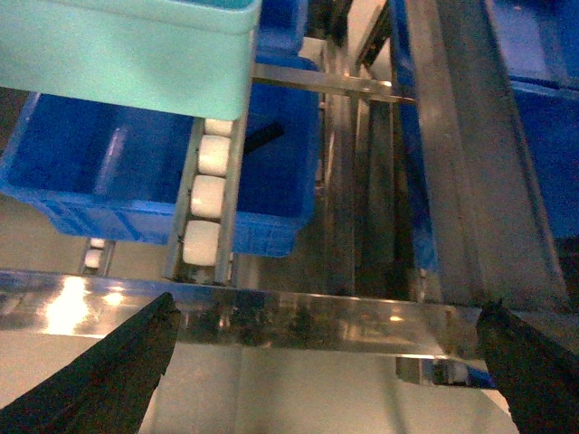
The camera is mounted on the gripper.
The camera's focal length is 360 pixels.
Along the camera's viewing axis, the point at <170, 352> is 0.092 metres out.
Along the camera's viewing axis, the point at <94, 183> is 0.683 metres out.
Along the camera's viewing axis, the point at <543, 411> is 0.077 metres out.
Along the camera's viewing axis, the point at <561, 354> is 0.077 metres out.
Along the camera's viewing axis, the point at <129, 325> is 0.082 metres out.
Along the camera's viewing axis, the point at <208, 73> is 0.251 metres out.
